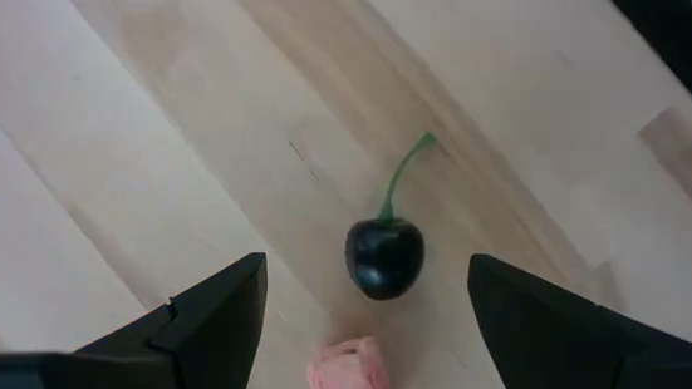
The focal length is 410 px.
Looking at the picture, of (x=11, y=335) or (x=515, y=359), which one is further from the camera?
(x=11, y=335)

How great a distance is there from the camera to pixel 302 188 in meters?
0.140

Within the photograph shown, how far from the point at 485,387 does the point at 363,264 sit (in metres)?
0.064

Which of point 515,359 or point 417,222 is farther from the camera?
point 417,222

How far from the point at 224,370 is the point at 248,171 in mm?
77

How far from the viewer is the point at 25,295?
13.3 cm

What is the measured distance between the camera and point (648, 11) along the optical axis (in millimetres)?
150

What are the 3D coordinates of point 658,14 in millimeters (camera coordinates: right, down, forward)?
(112, -65, 150)

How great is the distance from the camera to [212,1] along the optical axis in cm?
14.1

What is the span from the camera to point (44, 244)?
134 mm

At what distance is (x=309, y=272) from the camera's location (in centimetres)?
13.9

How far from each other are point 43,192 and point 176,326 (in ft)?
0.351

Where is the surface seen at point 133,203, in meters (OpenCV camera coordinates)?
(-0.073, 0.003, 0.137)

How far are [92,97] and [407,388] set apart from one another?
14.8 cm

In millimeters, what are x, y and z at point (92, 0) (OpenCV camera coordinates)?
(-89, -68, 138)

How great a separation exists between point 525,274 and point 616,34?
0.110m

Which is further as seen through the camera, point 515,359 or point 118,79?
point 118,79

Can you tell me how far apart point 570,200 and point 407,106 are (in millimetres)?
67

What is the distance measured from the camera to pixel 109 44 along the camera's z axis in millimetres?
138

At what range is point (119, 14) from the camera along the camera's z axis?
139mm

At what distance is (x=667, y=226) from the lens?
0.147 meters
